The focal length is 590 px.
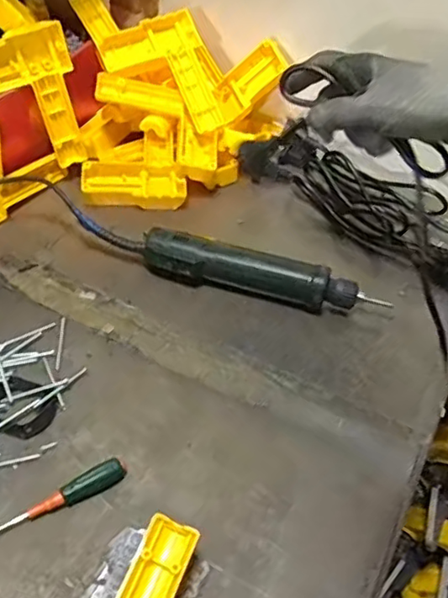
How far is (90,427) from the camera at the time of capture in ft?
1.567

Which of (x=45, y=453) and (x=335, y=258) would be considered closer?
(x=45, y=453)

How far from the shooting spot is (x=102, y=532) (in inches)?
16.62

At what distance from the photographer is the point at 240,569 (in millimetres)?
412

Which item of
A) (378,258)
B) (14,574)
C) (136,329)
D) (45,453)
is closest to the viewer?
(14,574)

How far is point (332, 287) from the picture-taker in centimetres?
57.0

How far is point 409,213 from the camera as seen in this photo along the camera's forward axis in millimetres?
663

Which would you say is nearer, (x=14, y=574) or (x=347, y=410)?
(x=14, y=574)

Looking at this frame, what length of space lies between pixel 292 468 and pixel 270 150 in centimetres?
28.1

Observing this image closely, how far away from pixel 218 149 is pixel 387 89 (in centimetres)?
29.8

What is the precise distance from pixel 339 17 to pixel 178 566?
803mm

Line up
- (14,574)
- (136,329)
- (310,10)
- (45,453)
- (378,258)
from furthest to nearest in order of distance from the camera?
1. (310,10)
2. (378,258)
3. (136,329)
4. (45,453)
5. (14,574)

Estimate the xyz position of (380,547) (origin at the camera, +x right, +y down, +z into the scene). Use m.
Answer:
(0.115, 0.183, 0.431)

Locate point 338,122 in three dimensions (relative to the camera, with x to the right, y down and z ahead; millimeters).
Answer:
(88, -136, 462)

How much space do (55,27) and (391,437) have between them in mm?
513

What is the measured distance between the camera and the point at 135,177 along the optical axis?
2.252ft

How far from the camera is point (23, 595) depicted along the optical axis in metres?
0.389

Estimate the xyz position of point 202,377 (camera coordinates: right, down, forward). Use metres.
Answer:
(-0.019, 0.069, 0.518)

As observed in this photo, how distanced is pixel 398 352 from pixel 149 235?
26.9 cm

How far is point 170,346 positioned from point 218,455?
0.383 feet

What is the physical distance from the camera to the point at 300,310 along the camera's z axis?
0.579 m

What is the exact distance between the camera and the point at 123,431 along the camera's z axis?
1.562 ft

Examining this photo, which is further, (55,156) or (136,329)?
(55,156)
